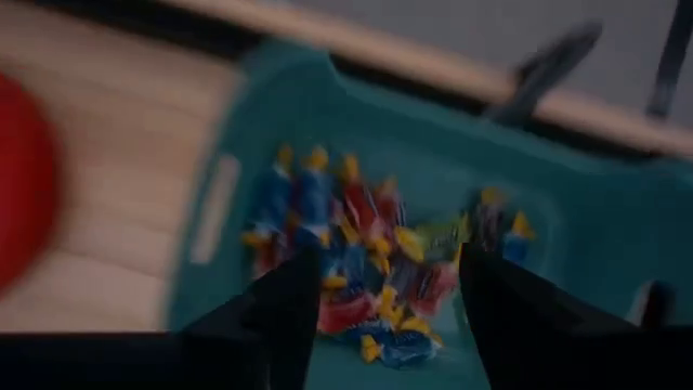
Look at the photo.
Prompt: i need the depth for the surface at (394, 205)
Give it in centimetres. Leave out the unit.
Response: 19.5

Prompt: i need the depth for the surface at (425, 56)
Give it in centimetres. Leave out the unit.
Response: 20.4

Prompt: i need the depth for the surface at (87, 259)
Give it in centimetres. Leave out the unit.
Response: 20.1

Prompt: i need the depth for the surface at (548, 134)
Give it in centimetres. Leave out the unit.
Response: 19.7

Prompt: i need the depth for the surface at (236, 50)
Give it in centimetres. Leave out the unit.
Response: 19.7

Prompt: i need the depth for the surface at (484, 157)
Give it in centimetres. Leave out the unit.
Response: 18.4

